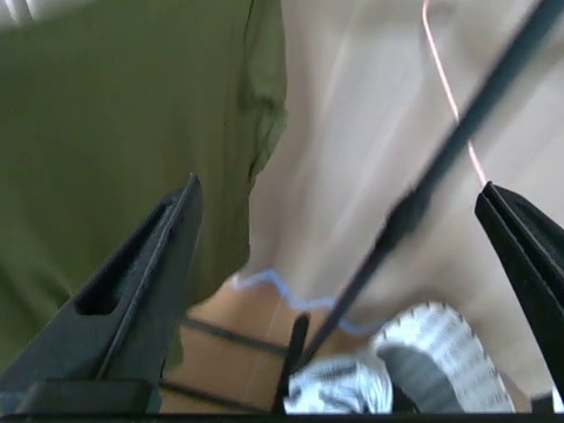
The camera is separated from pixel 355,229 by 77.0 cm.
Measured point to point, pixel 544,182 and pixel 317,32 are 41.4 cm apart.
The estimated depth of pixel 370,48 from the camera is 46.5 cm.
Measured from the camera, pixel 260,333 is 106.2 cm away.
